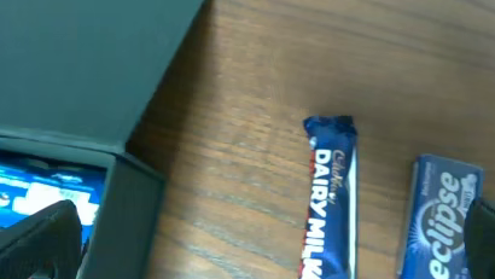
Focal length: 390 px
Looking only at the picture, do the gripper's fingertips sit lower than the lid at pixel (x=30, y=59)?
Yes.
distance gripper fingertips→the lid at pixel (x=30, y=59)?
Approximately 8.5in.
